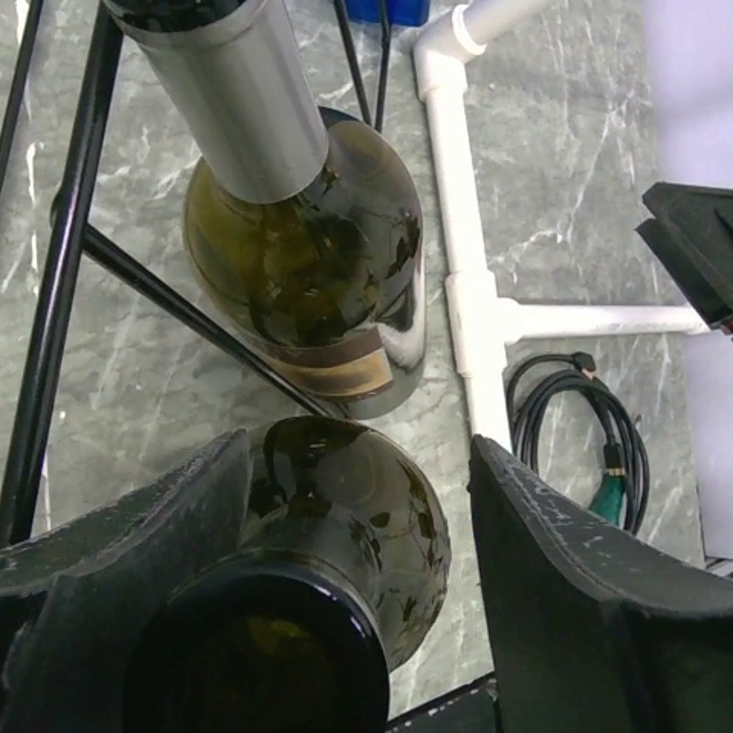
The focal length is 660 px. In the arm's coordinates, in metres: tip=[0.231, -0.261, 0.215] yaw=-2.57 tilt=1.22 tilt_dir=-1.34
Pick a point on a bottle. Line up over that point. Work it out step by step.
Bottle: pixel (300, 228)
Spot straight below the gripper: (289, 453)
Gap right in the picture ~ -0.006 m
Gap up in the picture ~ 0.057 m
Picture right, in the arm's axes = (cos(yaw), sin(yaw)) = (cos(-2.57), sin(-2.57)) = (-0.841, -0.541)
Picture up, in the arm's axes = (-sin(yaw), cos(yaw)) = (0.541, -0.841)
Move = gap right * picture right + gap up * picture up = -0.006 * (-0.841, -0.541) + 0.057 * (0.541, -0.841) = (0.036, -0.045) m
Goal = tip + move = (0.231, -0.261) + (0.036, -0.045) = (0.267, -0.306) m
Distance to move = sqrt(0.036**2 + (-0.045)**2) = 0.058 m
Already lined up (within 0.02 m)? 0.058 >= 0.02, so no
